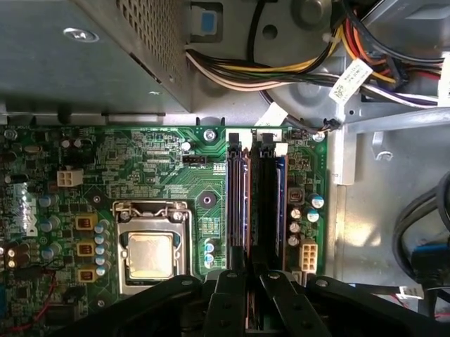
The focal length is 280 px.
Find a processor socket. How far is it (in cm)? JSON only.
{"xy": [150, 261], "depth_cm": 18.7}
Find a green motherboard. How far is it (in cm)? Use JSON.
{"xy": [113, 210], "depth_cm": 18.3}
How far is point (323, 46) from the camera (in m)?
0.19
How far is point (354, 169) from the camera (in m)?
0.19
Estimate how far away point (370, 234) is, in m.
0.21
